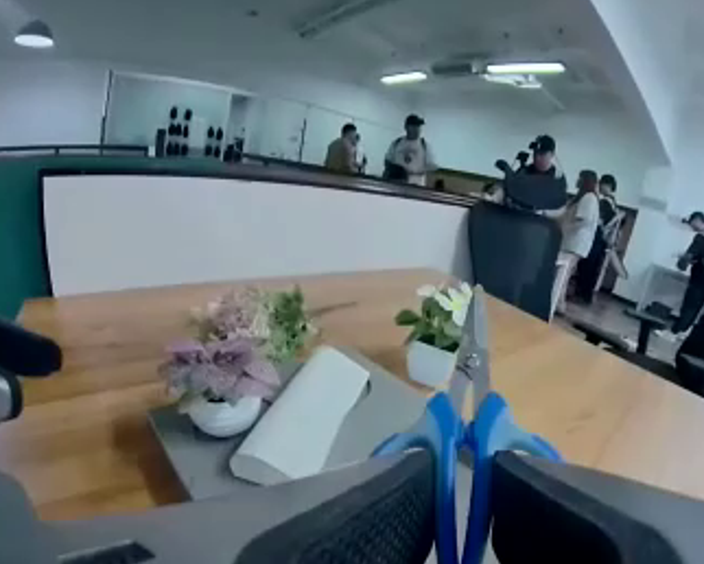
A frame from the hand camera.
In camera coordinates, pixel column 270, row 114 has a depth of 18.7 feet.
In camera coordinates, pixel column 427, row 200 has a depth of 3.1 feet.
In camera coordinates, pixel column 615, row 64 has a depth of 4.8 feet.
In camera coordinates, pixel column 280, row 302 has a depth of 1.6 feet.
In camera coordinates, pixel column 254, row 36 has a depth of 16.4 feet.
In camera coordinates, pixel column 182, row 390 has a depth of 0.8 feet.
From where the picture was taken, pixel column 407, row 97 is about 18.5 feet away.
The straight-line distance between pixel column 427, row 200 and pixel column 615, row 64 is 6.3 feet.
